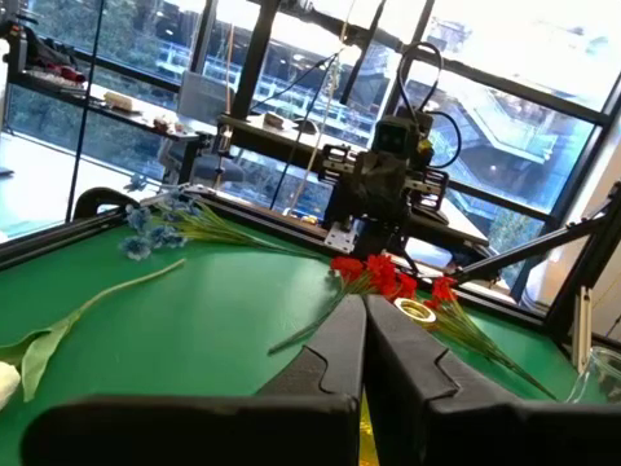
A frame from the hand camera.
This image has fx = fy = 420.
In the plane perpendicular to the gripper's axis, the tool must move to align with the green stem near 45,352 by 23.5 cm to the left and 14.7 cm down.
